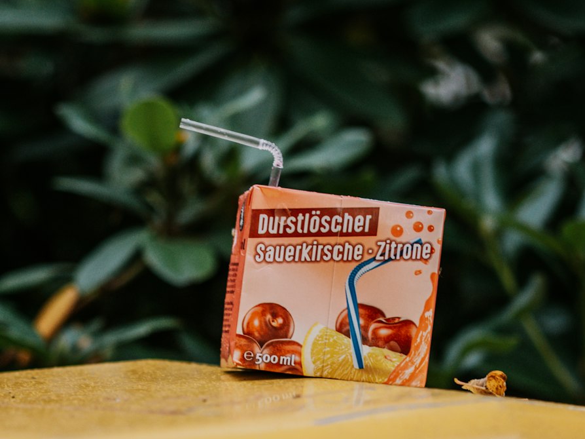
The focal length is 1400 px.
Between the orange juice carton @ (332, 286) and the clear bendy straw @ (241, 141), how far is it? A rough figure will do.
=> about 11 cm
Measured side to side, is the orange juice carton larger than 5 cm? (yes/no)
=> yes
